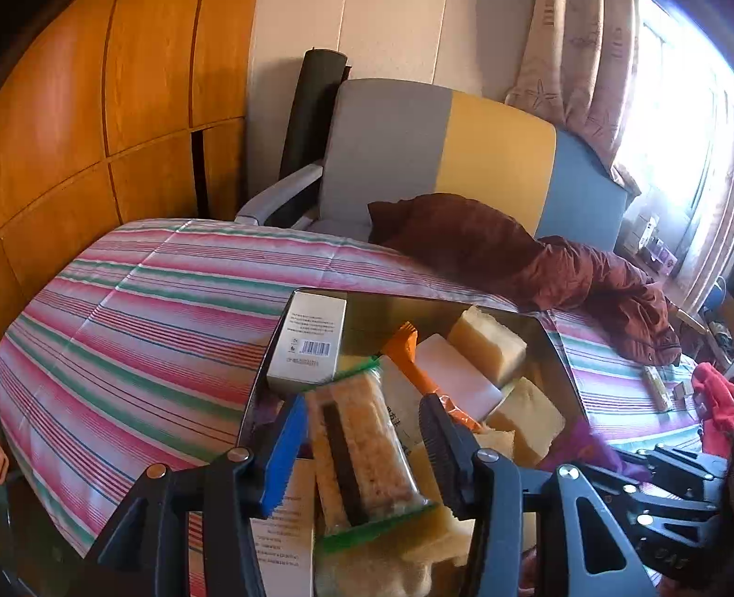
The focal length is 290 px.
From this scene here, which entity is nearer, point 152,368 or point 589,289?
point 152,368

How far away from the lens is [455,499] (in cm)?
6.4

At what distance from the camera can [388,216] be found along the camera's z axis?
620mm

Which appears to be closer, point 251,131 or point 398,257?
point 398,257

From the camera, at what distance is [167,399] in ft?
0.70

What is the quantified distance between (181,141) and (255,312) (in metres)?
0.89

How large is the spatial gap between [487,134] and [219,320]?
90.6 cm

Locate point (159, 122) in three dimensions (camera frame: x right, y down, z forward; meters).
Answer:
(-0.652, -0.586, 0.612)

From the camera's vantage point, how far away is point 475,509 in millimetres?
59

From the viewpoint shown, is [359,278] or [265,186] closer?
[359,278]

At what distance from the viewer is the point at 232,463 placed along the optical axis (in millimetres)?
67

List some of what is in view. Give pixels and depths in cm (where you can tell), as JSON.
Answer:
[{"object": "white box", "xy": [310, 342], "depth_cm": 22.5}, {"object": "clear-wrapped snack bar", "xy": [359, 459]}]

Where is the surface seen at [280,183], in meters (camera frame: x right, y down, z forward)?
(-0.235, -0.319, 0.724)

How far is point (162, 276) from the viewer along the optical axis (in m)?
0.35

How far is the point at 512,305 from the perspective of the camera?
400 mm

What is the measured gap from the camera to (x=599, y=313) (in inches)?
15.88

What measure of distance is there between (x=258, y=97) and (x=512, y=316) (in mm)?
1351

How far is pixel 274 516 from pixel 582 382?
37.9 cm
